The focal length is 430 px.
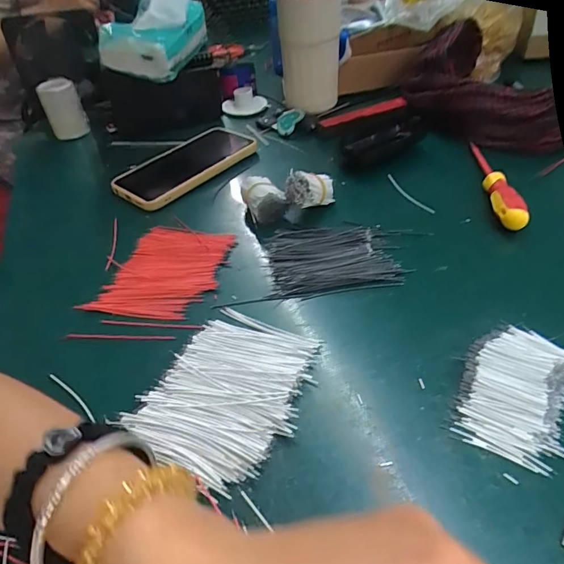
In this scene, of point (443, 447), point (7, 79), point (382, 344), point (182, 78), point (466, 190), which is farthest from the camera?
point (7, 79)

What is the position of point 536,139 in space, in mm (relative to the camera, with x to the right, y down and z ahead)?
(297, -166, 500)

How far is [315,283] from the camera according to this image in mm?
354

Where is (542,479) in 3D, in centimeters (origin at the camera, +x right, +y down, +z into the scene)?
(14.1, 10.7, 23.2)

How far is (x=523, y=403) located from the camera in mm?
256

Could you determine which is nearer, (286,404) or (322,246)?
(286,404)

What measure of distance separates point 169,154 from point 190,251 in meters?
0.191

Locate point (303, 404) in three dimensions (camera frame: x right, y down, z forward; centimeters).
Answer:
(1.4, 7.8, 27.2)

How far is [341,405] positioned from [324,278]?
0.388 feet

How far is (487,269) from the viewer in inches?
14.41

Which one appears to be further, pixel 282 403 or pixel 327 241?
pixel 327 241

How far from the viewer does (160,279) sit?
364mm

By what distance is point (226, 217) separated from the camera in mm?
449

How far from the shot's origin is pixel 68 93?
550mm

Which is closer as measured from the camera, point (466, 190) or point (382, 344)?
point (382, 344)

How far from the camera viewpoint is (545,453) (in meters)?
0.241

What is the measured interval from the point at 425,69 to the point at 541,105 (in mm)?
152

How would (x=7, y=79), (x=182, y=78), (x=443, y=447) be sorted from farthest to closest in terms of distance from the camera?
(x=7, y=79) → (x=182, y=78) → (x=443, y=447)

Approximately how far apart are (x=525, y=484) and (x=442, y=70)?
1.652 ft

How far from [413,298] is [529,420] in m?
0.118

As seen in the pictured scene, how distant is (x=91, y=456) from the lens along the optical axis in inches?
6.59

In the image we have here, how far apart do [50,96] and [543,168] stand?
594mm

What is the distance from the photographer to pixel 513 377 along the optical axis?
0.267m
